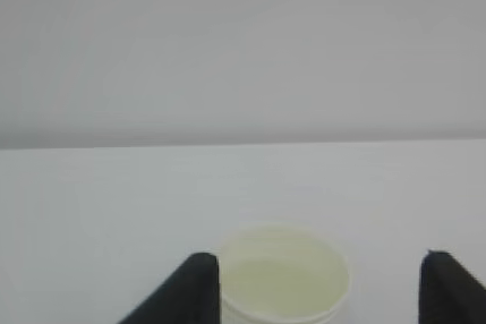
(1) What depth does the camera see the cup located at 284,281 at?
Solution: 31.2 cm
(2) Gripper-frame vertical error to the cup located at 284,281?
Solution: 11.0 cm down
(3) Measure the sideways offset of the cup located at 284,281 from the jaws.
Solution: 1.8 cm left
